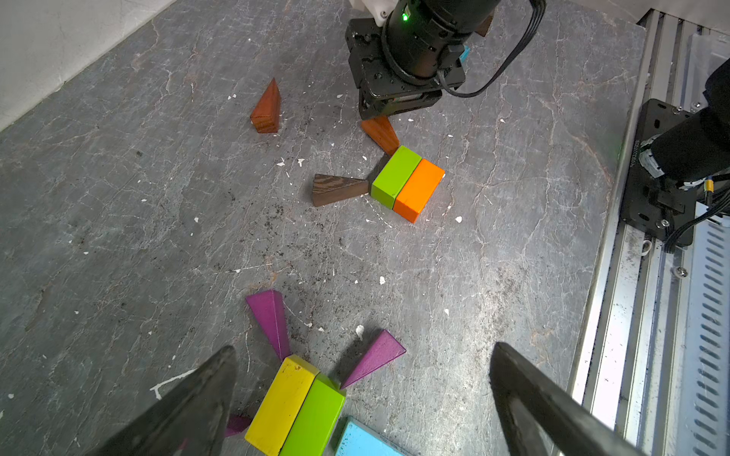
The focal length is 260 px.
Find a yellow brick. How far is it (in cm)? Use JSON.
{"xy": [283, 402], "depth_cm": 20.5}
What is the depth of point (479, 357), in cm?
24.6
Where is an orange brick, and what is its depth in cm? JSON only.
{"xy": [419, 189], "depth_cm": 27.6}
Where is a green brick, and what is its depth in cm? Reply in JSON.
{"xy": [316, 418], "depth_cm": 20.1}
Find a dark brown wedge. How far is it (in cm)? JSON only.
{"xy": [337, 189], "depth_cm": 27.5}
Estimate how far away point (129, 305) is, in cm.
25.4
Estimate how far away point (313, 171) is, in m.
0.313
